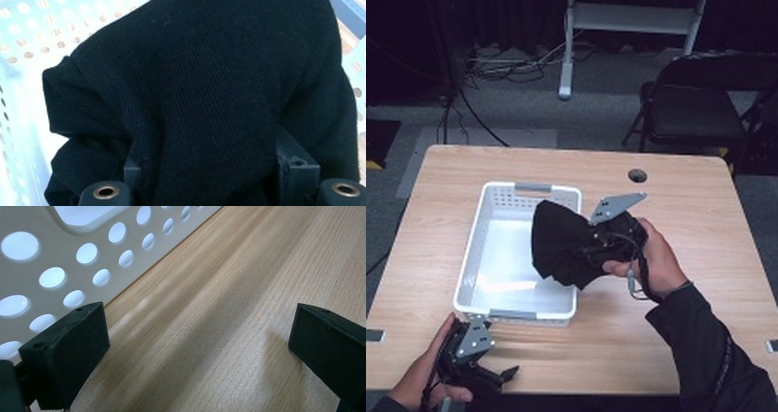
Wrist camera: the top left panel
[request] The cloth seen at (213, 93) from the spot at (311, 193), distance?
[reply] approx. 3.3 cm
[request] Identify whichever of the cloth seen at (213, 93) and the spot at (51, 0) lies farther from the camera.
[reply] the spot at (51, 0)
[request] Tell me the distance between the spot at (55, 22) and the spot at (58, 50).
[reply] approx. 3.2 cm
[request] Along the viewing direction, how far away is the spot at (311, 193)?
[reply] approx. 7.0 cm
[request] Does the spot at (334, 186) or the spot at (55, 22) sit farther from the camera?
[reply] the spot at (55, 22)
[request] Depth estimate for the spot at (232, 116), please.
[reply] approx. 6.9 cm
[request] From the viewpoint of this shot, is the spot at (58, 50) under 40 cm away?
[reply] yes
